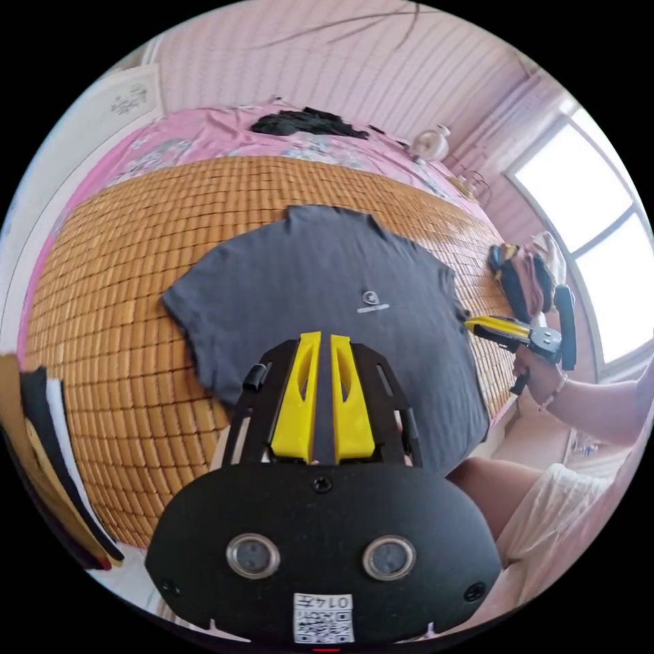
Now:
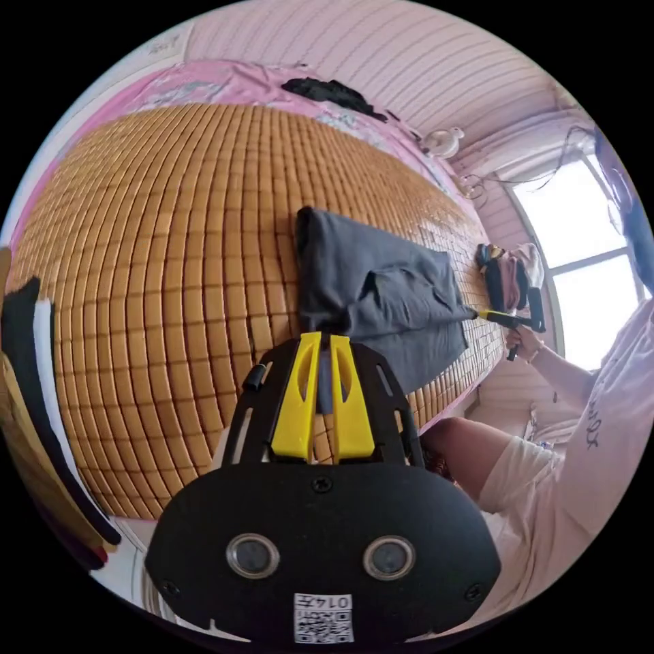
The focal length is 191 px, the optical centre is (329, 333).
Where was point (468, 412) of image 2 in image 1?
[508, 428]
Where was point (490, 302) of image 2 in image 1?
[512, 312]
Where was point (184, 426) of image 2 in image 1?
[158, 482]
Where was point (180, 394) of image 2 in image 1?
[152, 458]
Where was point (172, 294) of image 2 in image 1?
[138, 378]
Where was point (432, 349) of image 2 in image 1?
[429, 398]
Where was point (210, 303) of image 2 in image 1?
[165, 386]
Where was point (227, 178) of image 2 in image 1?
[178, 254]
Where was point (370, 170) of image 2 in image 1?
[341, 197]
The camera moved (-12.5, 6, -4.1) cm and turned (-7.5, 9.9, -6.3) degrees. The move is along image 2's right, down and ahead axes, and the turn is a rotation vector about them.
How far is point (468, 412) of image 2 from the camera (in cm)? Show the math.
In image 1: (508, 428)
Lens distortion: too large to triangulate
Estimated depth ≈ 182.1 cm
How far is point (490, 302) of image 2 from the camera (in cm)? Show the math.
In image 1: (512, 312)
Lens distortion: too large to triangulate
Estimated depth ≈ 79.6 cm
